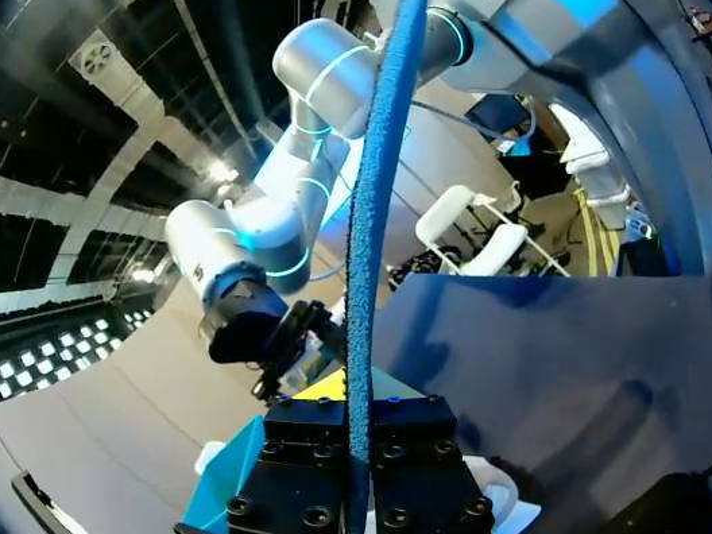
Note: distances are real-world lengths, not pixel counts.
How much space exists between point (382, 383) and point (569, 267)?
1.737 m

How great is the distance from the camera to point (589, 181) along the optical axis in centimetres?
106.3

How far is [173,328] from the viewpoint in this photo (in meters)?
2.297

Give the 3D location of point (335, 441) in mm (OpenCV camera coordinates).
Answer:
(-6, 52, 73)

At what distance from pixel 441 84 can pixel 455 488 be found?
2927 millimetres

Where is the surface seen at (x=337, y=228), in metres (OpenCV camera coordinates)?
(-0.143, -0.300, 2.219)

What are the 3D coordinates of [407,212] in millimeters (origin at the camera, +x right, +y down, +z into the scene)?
(415, -436, 2229)

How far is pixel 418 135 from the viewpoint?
2227mm

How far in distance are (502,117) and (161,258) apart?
7.009 metres

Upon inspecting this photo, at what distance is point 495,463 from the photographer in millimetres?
247

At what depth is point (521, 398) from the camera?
11.59 inches

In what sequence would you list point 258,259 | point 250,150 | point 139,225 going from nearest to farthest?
point 258,259
point 139,225
point 250,150

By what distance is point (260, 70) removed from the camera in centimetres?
421.3

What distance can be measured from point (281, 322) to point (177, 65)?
16.078 feet

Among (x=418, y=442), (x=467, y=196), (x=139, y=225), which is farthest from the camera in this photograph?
(x=139, y=225)

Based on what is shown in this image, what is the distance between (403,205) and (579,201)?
4.642ft

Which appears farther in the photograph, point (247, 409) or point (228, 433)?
point (247, 409)

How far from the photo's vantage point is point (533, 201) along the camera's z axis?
7.400 ft

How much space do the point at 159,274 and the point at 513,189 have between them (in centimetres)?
703.8

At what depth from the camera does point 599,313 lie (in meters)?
0.268

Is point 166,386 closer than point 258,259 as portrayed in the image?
No

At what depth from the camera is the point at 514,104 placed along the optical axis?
1.706 metres

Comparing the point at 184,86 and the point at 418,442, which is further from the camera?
the point at 184,86
